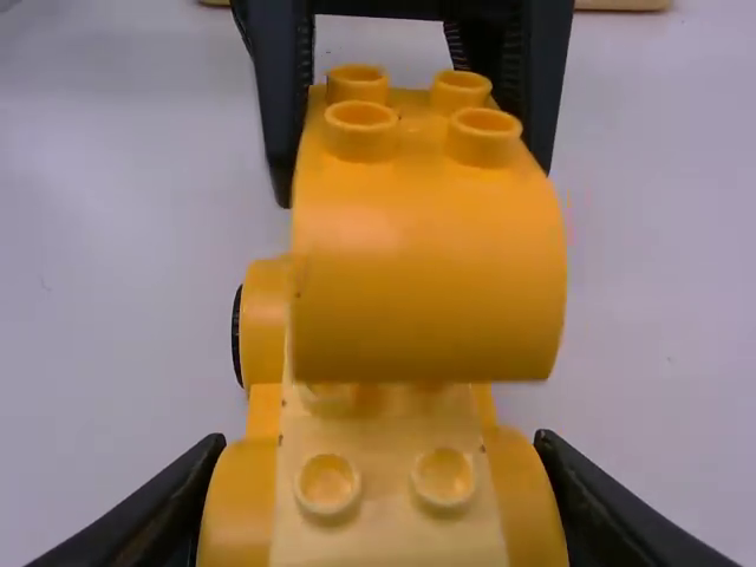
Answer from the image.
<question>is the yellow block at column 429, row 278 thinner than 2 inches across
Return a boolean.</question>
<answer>true</answer>
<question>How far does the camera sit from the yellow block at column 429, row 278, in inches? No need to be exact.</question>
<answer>2 inches.</answer>
